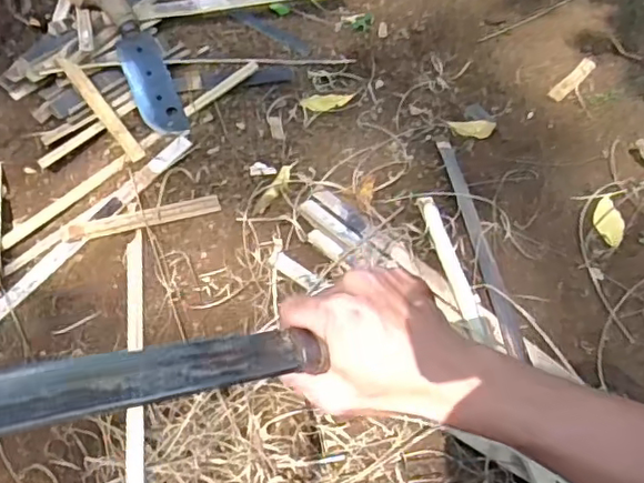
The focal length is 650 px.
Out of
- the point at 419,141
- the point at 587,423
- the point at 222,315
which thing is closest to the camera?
the point at 587,423

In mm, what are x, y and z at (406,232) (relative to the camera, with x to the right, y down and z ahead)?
(130, -13, 1021)

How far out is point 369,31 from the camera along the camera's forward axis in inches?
54.14

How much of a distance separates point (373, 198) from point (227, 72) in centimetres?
36.9

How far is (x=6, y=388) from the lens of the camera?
1.017 ft

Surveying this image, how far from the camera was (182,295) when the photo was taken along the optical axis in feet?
3.163

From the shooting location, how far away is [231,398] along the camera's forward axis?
2.882 ft

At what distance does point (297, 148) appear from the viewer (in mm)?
1146

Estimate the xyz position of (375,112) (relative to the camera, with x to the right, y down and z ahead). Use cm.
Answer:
(9.7, -23.8, 122.1)

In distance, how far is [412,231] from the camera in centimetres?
102.1

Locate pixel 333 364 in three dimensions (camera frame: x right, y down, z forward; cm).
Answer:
(0.6, 7.4, 39.0)

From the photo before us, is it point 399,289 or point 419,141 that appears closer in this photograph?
point 399,289

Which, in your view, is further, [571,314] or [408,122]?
[408,122]

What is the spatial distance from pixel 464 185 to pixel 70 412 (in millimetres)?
870

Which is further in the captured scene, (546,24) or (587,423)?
(546,24)

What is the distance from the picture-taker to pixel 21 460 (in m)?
0.838

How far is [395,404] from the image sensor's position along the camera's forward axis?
0.390m

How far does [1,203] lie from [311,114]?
21.86 inches

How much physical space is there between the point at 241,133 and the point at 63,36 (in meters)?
0.379

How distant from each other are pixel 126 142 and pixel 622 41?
986 millimetres

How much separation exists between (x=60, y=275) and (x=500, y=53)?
3.102 feet

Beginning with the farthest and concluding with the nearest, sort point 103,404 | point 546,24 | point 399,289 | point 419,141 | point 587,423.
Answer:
point 546,24, point 419,141, point 399,289, point 587,423, point 103,404

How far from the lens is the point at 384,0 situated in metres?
1.451
